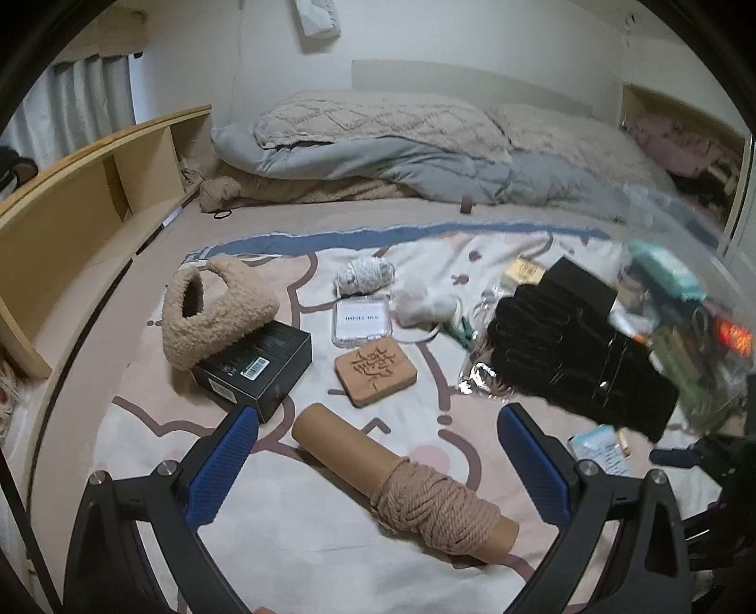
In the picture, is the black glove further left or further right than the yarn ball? Right.
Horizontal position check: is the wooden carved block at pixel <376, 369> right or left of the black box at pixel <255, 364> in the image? Right.
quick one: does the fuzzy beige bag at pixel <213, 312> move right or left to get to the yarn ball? Right.
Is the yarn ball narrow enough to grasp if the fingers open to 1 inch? No.
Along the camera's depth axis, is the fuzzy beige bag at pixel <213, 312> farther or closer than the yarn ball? Closer.
